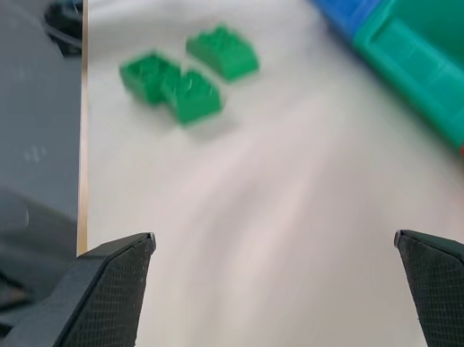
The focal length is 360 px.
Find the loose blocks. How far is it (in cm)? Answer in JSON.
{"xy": [223, 53], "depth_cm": 26.4}
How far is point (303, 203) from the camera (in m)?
0.191
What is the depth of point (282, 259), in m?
0.170
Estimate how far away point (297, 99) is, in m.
0.252
